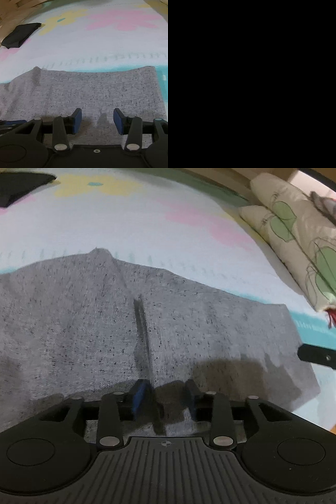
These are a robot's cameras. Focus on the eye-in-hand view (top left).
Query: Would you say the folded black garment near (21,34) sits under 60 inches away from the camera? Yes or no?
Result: yes
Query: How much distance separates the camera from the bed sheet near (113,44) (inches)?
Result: about 13.7 inches
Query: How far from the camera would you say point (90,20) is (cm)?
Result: about 50.0 centimetres
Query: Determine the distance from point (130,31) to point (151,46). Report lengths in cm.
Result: about 10.8 centimetres
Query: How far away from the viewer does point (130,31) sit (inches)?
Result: about 14.4 inches
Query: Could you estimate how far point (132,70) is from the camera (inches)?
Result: about 9.5 inches
